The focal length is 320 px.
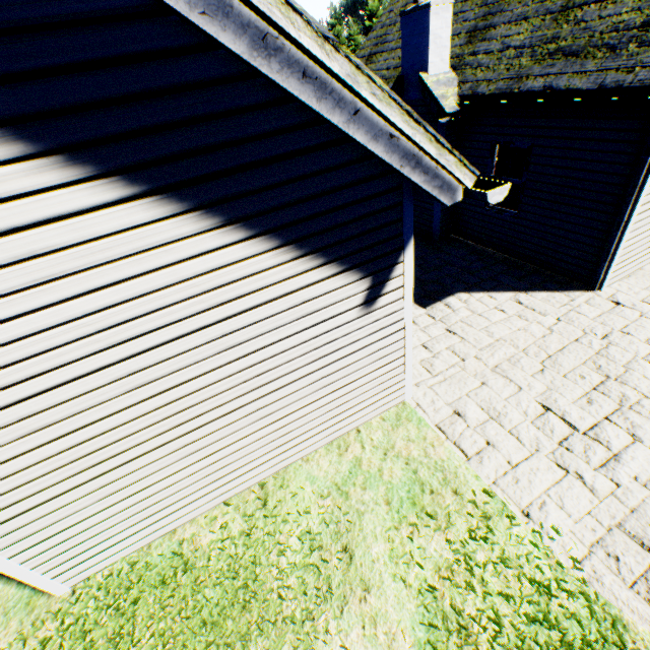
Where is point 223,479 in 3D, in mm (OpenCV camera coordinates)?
(-1314, 2014, 4227)

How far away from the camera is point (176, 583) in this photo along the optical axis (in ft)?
12.3

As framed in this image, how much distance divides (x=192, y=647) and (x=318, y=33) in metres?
5.27

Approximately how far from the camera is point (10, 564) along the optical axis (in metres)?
3.34

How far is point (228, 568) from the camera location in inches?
149

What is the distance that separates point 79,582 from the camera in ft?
13.0

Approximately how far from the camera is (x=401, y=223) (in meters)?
3.50

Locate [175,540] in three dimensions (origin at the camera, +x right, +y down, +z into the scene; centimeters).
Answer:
(-192, 276, 416)

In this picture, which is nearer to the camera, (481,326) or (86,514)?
(86,514)

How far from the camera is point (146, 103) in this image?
2.09 metres

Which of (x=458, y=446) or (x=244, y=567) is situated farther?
(x=458, y=446)

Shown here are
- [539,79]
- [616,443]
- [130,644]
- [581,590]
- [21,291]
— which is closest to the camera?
[21,291]

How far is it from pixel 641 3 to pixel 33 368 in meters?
9.63

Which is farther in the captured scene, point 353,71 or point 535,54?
point 535,54

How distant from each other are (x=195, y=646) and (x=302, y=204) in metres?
4.48

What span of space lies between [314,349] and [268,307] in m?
0.86

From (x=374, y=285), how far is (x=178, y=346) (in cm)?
217

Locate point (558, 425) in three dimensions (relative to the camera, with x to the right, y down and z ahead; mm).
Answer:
(3267, 1402, 4555)

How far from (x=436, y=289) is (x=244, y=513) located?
19.5 ft

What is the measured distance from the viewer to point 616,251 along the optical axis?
20.0 feet

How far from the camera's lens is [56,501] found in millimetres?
3236

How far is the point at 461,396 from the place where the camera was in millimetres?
5176

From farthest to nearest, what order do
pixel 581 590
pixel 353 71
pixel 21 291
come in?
pixel 581 590 > pixel 21 291 > pixel 353 71
